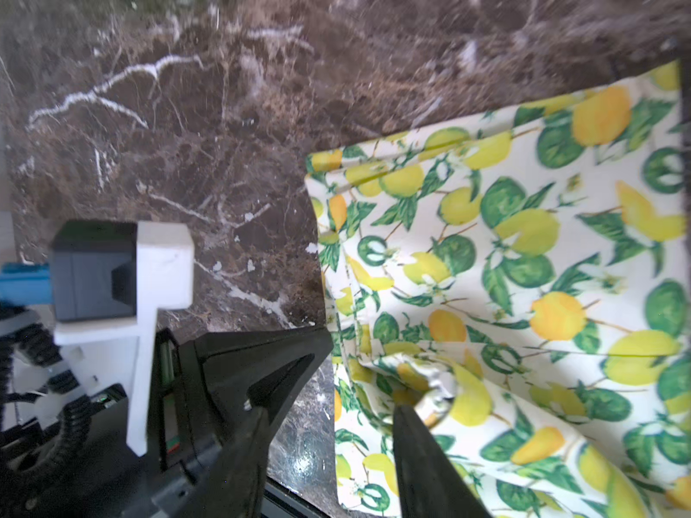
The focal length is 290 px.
Input: How far left or right of the fingertips is the lemon cloth located at (502, 223)?
[A] 8.9 cm right
[B] 8.9 cm left
Output: A
Input: How far must the jaws travel forward to reach the level of the lemon cloth located at (502, 223)?
[A] 8.1 cm
[B] 13.1 cm
Output: A
Input: Determine, in the wrist camera frame, whether the TCP must shift up or down to point straight at the lemon cloth located at (502, 223).
[A] up
[B] down
Output: A
